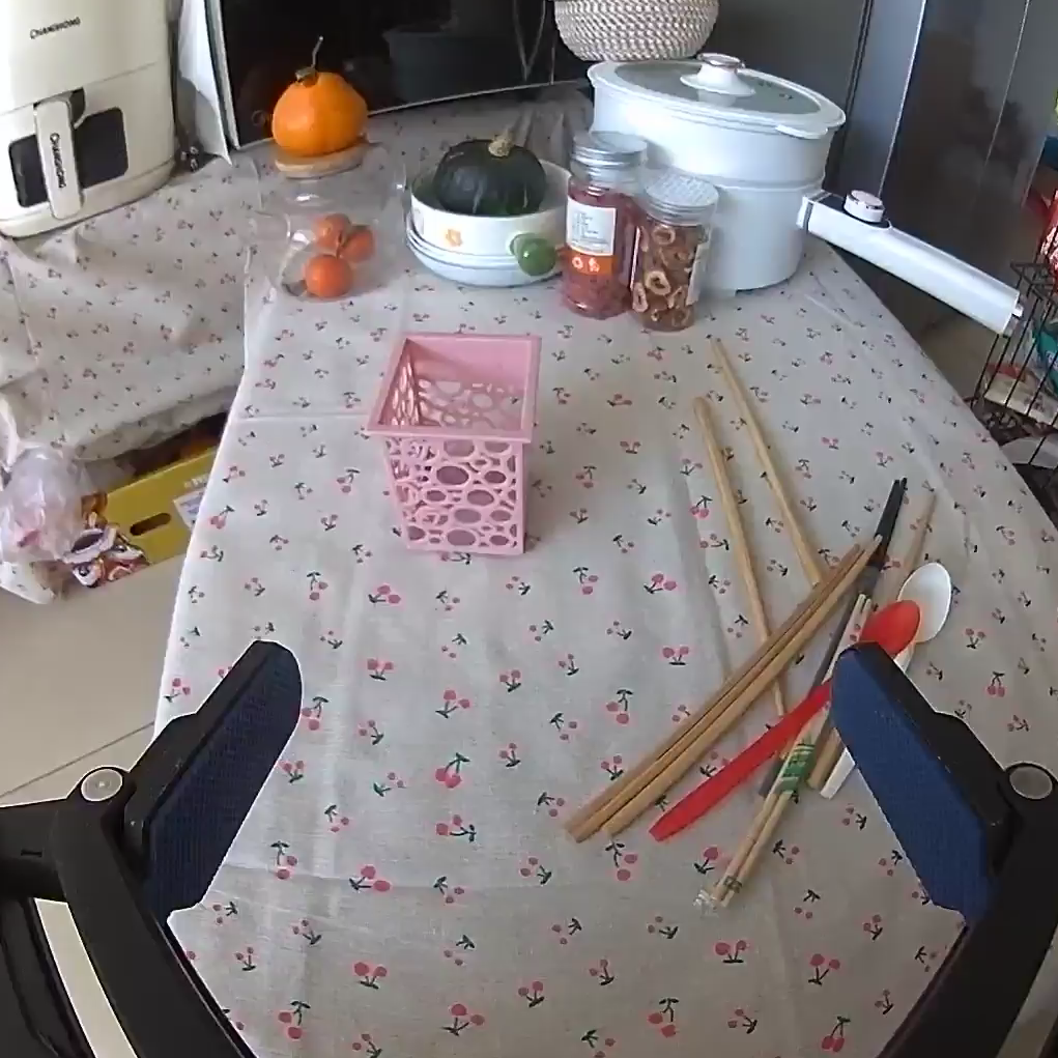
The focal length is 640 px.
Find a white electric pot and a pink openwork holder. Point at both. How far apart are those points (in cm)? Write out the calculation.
White electric pot: pixel (752, 133), depth ≈ 43.3 cm
Pink openwork holder: pixel (470, 483), depth ≈ 31.2 cm
Offset in the image plane ≈ 32.9 cm
Depth offset = 43.3 - 31.2 = 12.1 cm
Total distance = √(offset in the image plane² + depth offset²) = √(32.9² + 12.1²) = 35.1 cm
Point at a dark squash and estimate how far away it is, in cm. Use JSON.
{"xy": [498, 174], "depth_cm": 50.6}
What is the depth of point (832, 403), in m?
0.471
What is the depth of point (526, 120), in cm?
72.6
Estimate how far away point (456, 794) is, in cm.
25.9
